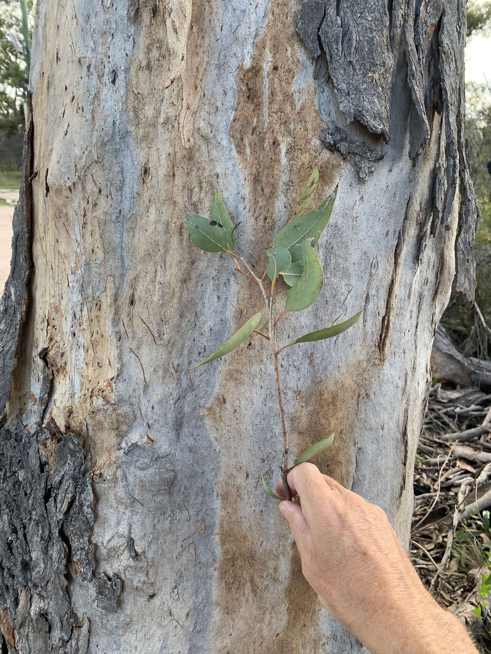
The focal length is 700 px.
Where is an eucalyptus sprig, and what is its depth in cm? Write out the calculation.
Location: (278, 267)
Edge pixels: (289, 497), (312, 172)
Size in pixels = √((312 − 289)² + (497 − 172)²) = 326 px
Real size ≈ 30.0 cm
Distance = focal length × real size / size in pixels = 700 × 30.0 / 326 = 64.4 cm
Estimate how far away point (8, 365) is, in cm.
76.2
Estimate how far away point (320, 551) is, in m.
0.617
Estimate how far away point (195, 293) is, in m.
0.678
